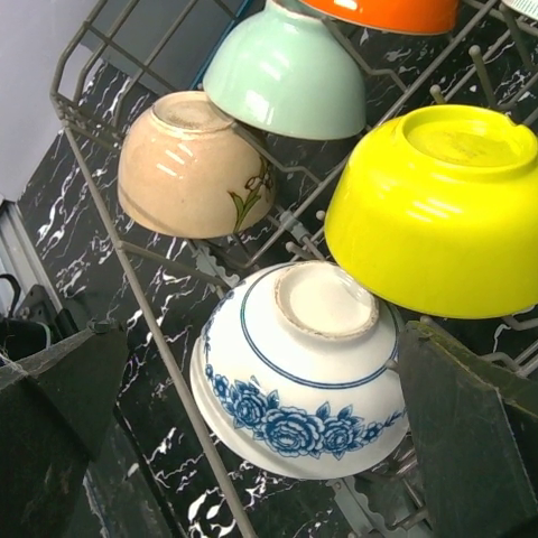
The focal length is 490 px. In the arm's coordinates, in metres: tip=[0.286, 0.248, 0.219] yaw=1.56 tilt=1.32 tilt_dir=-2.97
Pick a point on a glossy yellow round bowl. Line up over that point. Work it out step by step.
Glossy yellow round bowl: pixel (448, 215)
Spot straight below the gripper: (365, 369)
Error right in the picture ≈ 0.048 m
Error up in the picture ≈ 0.049 m
Picture right, in the arm's axes = (cos(yaw), sin(yaw)) = (cos(1.56), sin(1.56)) = (0.011, 1.000)
Picture up, in the arm's axes = (-sin(yaw), cos(yaw)) = (-1.000, 0.011)
Move = error right * picture right + error up * picture up = 0.048 * (0.011, 1.000) + 0.049 * (-1.000, 0.011) = (-0.048, 0.049) m
New position = tip + move = (0.286, 0.248) + (-0.048, 0.049) = (0.238, 0.297) m
Distance to move = sqrt((-0.048)^2 + 0.049^2) = 0.069 m
Lined up to begin with (within 0.02 m)? 0.069 >= 0.02, so no
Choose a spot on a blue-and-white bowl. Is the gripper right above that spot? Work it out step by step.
Blue-and-white bowl: pixel (297, 387)
Spot straight below the gripper: (365, 369)
Error right in the picture ≈ -0.023 m
Error up in the picture ≈ -0.008 m
Picture right, in the arm's axes = (cos(yaw), sin(yaw)) = (cos(1.56), sin(1.56)) = (0.011, 1.000)
Picture up, in the arm's axes = (-sin(yaw), cos(yaw)) = (-1.000, 0.011)
Move = error right * picture right + error up * picture up = -0.023 * (0.011, 1.000) + (-0.008) * (-1.000, 0.011) = (0.008, -0.023) m
New position = tip + move = (0.286, 0.248) + (0.008, -0.023) = (0.294, 0.225) m
Distance to move = sqrt(0.008^2 + (-0.023)^2) = 0.024 m
Lined up (within 0.02 m)? 0.024 >= 0.02, so no
